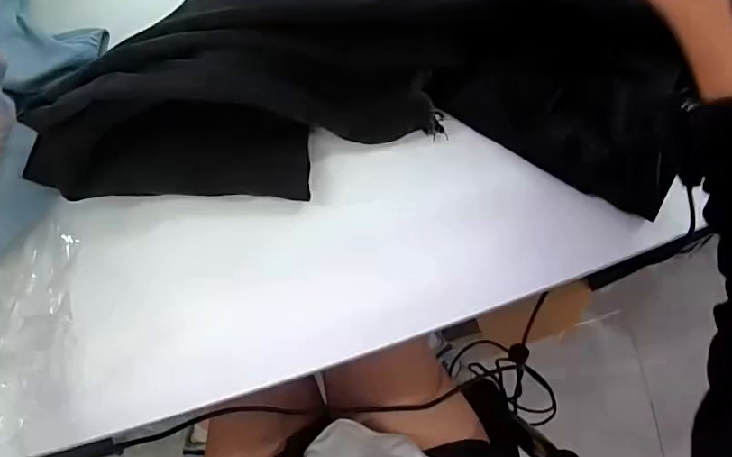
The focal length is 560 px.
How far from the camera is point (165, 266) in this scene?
384mm

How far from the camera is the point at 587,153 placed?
15.58 inches

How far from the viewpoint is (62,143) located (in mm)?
333

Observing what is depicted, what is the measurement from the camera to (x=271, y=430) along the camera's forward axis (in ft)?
1.799

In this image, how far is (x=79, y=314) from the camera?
14.80 inches

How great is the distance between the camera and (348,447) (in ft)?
1.538

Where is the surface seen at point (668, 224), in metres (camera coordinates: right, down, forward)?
(0.252, -0.014, 0.408)

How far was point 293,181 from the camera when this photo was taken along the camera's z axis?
0.394 m

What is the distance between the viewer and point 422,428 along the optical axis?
53.8cm

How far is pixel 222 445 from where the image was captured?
0.547m
